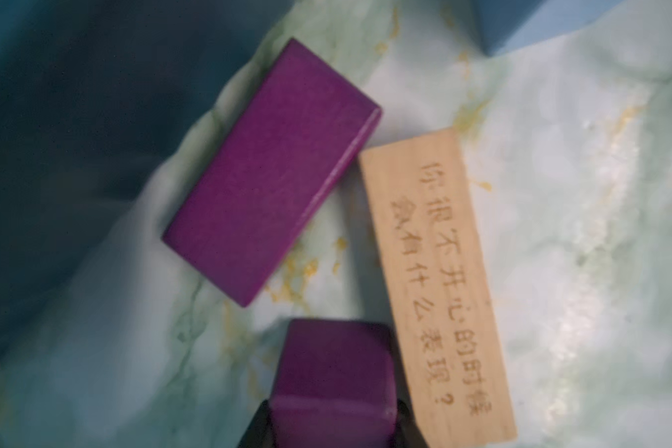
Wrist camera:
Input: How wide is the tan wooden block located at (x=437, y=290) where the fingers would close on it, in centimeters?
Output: 2.4 cm
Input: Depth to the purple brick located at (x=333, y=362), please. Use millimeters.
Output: 86 mm
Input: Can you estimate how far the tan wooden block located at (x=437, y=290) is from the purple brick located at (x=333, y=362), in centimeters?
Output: 3.1 cm
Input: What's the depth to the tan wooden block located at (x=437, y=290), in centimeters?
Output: 8.3 cm
